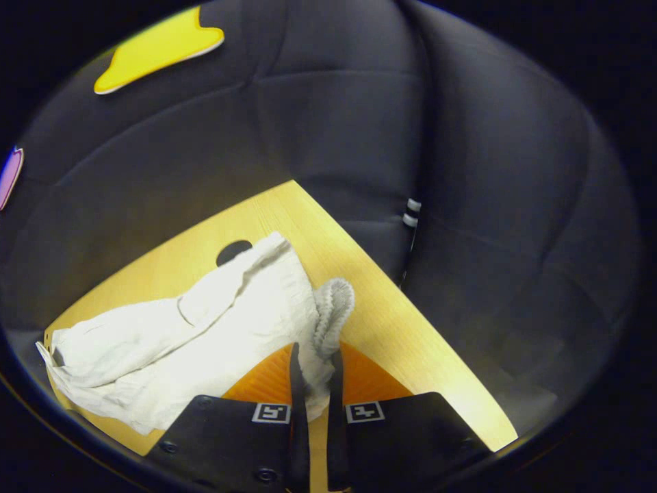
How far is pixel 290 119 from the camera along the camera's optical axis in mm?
266

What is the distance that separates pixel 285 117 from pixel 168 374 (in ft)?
1.223

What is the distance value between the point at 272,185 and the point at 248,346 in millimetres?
311

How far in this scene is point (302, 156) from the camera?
33.0 centimetres

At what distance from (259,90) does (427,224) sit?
402mm

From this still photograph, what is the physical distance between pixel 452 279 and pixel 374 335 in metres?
0.308

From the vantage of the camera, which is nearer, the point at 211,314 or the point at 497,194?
the point at 211,314

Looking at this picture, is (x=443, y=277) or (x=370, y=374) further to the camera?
(x=443, y=277)

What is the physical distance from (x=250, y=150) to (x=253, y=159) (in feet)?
0.061

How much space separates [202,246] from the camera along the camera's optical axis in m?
0.290

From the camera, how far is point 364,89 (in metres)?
0.243

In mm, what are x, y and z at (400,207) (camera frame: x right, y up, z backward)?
(154, 95, -442)

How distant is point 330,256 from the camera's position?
0.779ft

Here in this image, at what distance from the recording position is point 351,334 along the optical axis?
17.2 centimetres

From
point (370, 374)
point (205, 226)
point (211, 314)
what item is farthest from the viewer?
point (205, 226)

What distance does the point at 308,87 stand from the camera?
22.5 cm

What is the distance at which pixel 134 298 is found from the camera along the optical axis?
230mm

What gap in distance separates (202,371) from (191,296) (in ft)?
0.320

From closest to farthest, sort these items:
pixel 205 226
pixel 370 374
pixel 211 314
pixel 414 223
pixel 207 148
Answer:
pixel 370 374 → pixel 211 314 → pixel 207 148 → pixel 205 226 → pixel 414 223

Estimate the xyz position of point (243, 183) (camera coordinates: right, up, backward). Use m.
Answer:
(-0.137, 0.118, -0.324)

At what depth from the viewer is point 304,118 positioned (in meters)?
0.270

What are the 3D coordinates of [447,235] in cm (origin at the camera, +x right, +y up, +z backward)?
(23.0, 2.4, -38.0)
